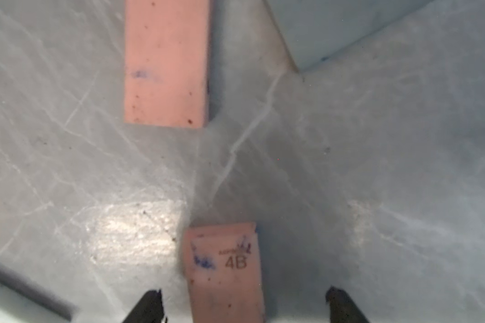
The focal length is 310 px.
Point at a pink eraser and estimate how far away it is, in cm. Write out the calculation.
Location: (229, 306)
Edge pixels: (190, 299), (263, 291)
Size in the image = √((263 − 190)² + (299 − 291)²) = 73 px
Physical size ≈ 2.4 cm
Distance = focal length × physical size ÷ size in the image = 310 × 2.4 ÷ 73 = 10.2 cm
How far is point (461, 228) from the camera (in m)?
0.104
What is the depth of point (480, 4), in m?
0.093
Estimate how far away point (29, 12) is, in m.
0.098
